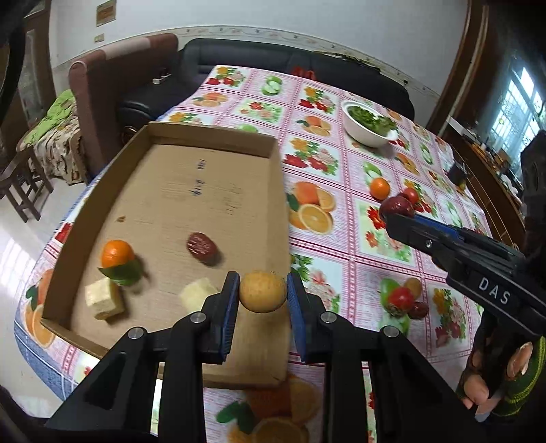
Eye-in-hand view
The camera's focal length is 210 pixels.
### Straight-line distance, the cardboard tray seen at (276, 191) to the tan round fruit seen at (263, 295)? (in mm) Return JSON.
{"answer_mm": 153}

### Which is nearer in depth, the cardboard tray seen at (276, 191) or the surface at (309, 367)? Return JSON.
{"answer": "surface at (309, 367)"}

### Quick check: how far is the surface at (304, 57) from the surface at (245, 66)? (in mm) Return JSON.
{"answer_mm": 419}

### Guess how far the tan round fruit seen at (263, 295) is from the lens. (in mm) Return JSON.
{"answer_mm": 108}

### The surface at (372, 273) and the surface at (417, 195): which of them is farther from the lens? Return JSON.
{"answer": "surface at (417, 195)"}

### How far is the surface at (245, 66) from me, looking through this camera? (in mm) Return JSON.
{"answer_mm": 1161}

